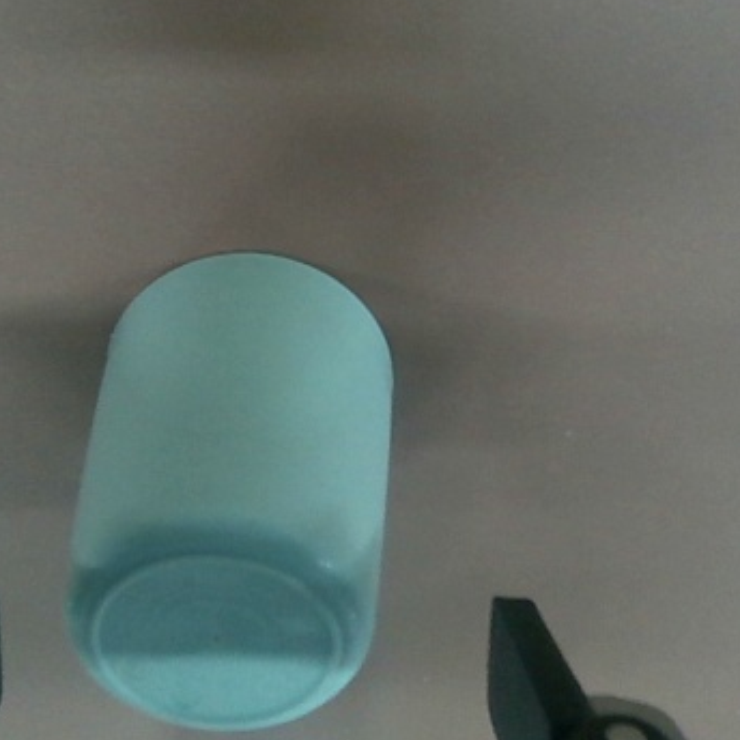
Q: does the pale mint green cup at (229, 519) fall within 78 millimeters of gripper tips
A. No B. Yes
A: B
